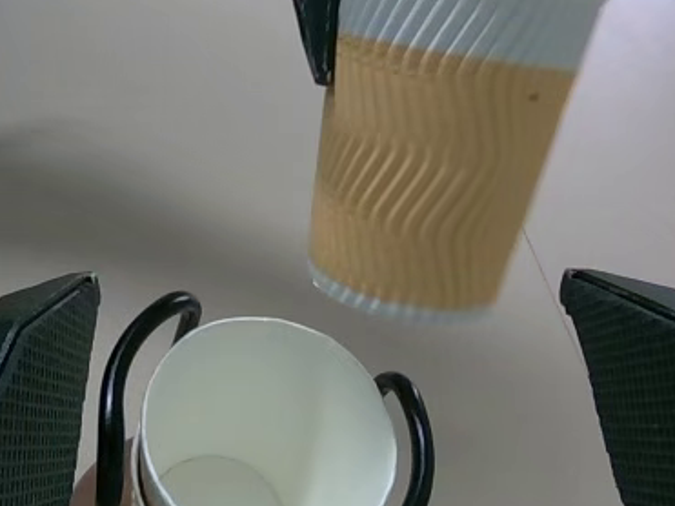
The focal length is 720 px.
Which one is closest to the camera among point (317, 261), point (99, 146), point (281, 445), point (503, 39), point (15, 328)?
point (15, 328)

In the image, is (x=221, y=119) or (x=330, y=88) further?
(x=221, y=119)

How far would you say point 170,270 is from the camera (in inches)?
14.02

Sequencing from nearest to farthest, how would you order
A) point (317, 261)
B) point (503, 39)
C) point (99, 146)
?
point (503, 39), point (317, 261), point (99, 146)

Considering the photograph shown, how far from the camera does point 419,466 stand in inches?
7.80

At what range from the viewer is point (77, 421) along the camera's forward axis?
3.59 inches

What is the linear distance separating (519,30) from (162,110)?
0.312 meters

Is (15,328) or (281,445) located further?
(281,445)

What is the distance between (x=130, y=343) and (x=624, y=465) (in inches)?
4.99

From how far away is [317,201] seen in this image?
19.2 cm

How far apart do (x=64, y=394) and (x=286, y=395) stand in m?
0.153

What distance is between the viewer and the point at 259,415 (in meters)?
0.245

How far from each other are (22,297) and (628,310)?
0.244ft

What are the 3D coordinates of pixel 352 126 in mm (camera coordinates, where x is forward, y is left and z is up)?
(172, -3, 30)

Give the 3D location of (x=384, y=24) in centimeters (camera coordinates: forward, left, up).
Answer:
(15.8, -1.0, 5.0)

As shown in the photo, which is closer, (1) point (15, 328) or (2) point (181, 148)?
(1) point (15, 328)

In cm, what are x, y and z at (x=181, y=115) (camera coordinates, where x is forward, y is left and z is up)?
(43.0, 9.6, 8.4)

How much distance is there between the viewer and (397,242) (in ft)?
0.587

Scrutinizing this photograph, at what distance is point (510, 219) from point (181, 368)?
10.4 cm

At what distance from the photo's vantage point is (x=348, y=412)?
22.3 centimetres

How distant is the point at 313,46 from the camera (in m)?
0.172

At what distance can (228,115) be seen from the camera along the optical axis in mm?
444

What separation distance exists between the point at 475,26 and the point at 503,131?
0.083 feet
